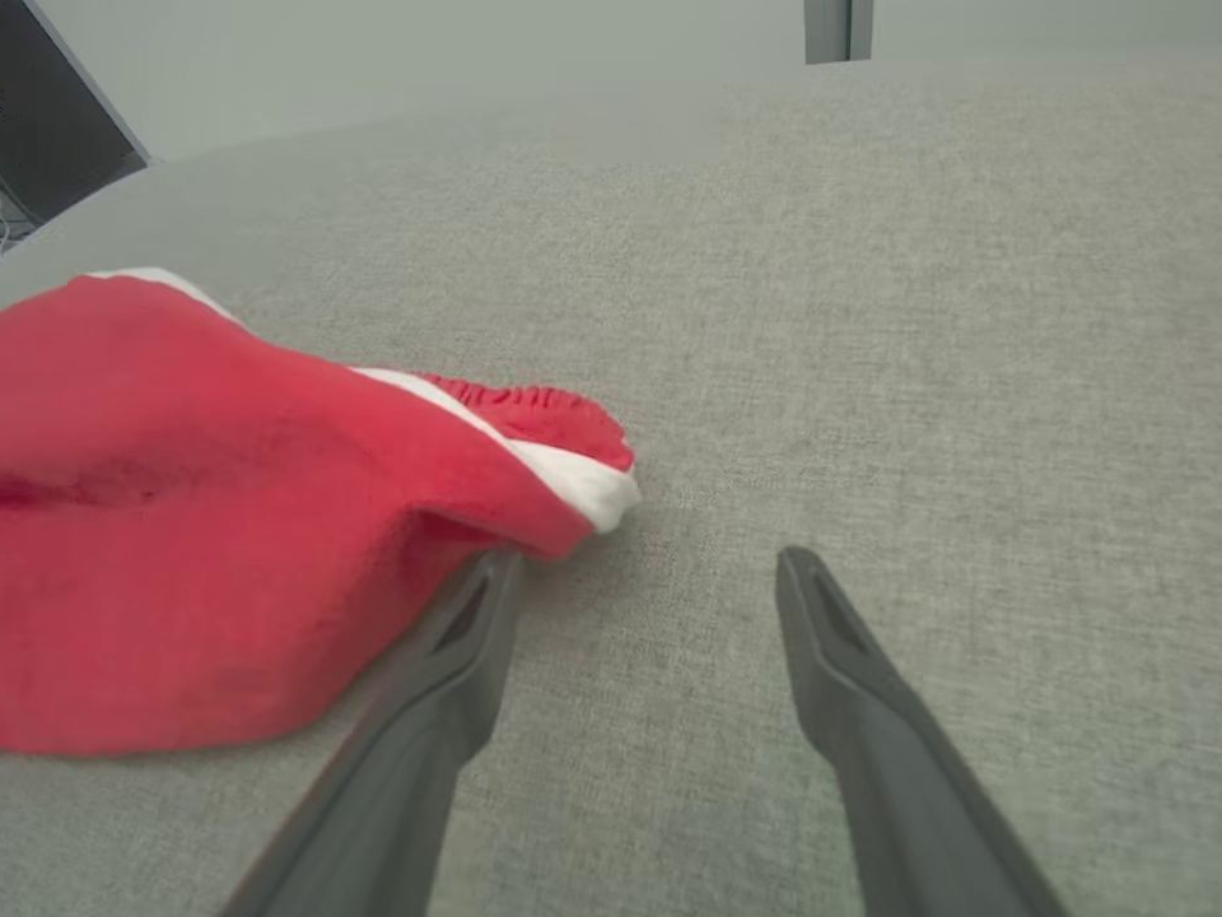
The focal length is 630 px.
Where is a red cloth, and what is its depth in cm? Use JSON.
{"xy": [159, 513], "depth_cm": 12.7}
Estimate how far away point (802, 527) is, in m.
0.138
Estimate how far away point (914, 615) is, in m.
0.122
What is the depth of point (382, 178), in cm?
31.1
